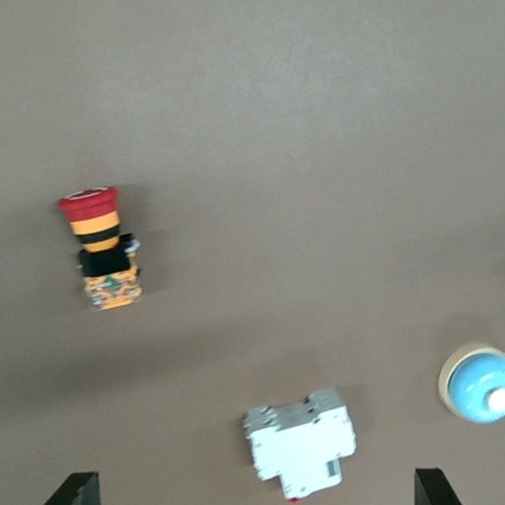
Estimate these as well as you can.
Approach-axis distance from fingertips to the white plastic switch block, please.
23.3 cm
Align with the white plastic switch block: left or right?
right
